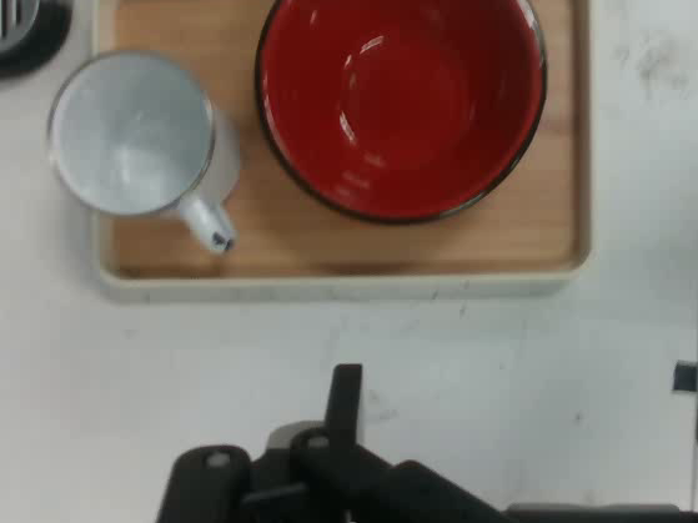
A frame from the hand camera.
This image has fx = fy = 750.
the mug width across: 104 millimetres
